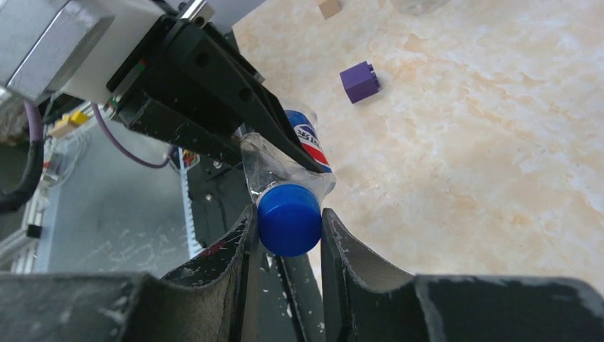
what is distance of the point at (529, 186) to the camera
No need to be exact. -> Roughly 0.29 m from the viewpoint.
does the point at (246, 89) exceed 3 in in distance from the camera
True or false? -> true
